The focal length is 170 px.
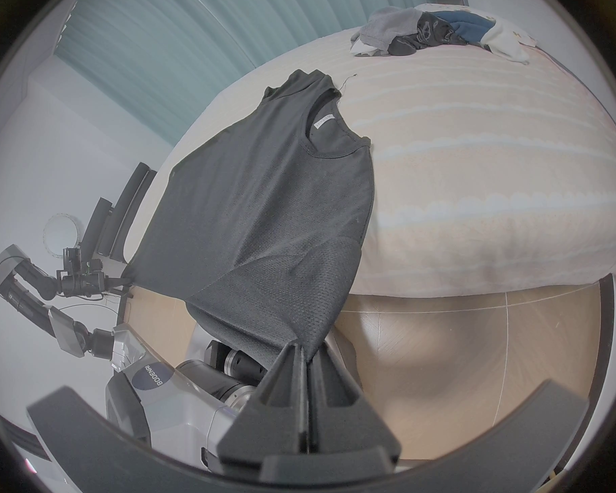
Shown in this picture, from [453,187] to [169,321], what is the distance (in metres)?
1.469

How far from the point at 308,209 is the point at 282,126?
174 millimetres

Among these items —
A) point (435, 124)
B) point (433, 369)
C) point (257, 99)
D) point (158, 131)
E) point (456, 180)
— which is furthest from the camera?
point (158, 131)

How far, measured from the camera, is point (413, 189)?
0.141 meters

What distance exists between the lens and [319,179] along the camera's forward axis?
178 millimetres

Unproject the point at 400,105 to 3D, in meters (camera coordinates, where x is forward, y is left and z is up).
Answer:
(0.183, -0.128, 0.192)

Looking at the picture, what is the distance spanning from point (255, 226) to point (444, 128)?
244mm

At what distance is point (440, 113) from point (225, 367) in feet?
2.200

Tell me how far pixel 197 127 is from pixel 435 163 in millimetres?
1087

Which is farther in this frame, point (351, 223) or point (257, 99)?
point (257, 99)

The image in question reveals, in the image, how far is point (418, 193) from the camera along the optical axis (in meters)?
0.138

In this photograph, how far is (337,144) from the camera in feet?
0.601

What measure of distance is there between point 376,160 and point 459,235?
0.360 ft

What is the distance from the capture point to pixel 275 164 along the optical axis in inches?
8.15

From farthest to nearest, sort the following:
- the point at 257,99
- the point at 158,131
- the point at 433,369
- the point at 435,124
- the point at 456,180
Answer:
the point at 158,131 → the point at 257,99 → the point at 433,369 → the point at 435,124 → the point at 456,180

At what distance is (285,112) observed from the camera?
26.5cm

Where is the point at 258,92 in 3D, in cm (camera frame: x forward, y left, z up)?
(46.6, 16.5, 52.8)

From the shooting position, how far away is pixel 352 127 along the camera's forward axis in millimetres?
201

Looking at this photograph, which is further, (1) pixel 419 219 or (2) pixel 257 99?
(2) pixel 257 99

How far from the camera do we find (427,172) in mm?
138

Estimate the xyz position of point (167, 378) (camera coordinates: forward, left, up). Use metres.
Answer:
(0.174, 0.210, -0.197)

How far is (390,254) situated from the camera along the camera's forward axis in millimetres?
161

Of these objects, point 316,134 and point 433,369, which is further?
point 433,369
